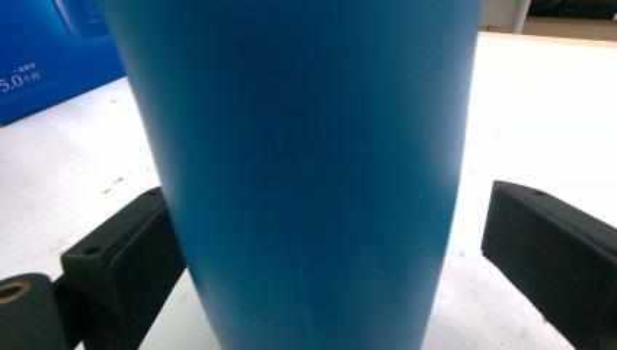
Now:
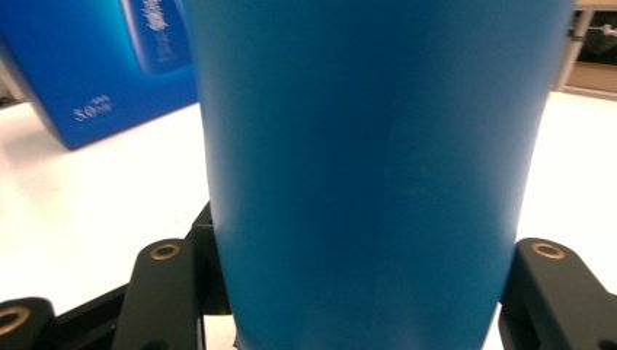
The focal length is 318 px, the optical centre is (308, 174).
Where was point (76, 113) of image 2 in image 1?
[2, 83]
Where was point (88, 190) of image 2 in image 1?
[22, 160]
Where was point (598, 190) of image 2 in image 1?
[528, 107]
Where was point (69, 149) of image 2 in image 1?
[2, 124]
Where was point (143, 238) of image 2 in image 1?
[85, 196]
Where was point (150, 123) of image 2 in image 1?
[90, 92]
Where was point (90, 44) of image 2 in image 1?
[0, 2]
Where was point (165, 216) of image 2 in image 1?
[108, 174]
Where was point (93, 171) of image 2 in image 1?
[28, 142]
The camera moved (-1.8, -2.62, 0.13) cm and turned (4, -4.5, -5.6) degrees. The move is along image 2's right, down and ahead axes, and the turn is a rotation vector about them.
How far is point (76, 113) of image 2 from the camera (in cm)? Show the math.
Match in image 1: (2, 83)
Lens distortion: small
With the camera's turn undone = (2, 83) rotated by (-4, 4.5, 5.6) degrees = (60, 86)
Shift in y = 86 - 113 = -27 px
Pixels from centre = 86 - 174 = -88 px
Depth = (focal length × move down - pixels from centre × move ahead) / shift = (318 × (-2.62) - (-88) × 0.13) / (-27) = (-833.16 - (-11.44)) / (-27) = -821.72 / (-27) = 30.4 cm
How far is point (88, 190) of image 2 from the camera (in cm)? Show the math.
Match in image 1: (22, 160)
Lens distortion: small
With the camera's turn undone = (22, 160) rotated by (-4, 4.5, 5.6) degrees = (67, 158)
Shift in y = 158 - 190 = -32 px
Pixels from centre = 158 - 174 = -16 px
Depth = (focal length × move down - pixels from centre × move ahead) / shift = (318 × (-2.62) - (-16) × 0.13) / (-32) = (-833.16 - (-2.08)) / (-32) = -831.08 / (-32) = 26.0 cm
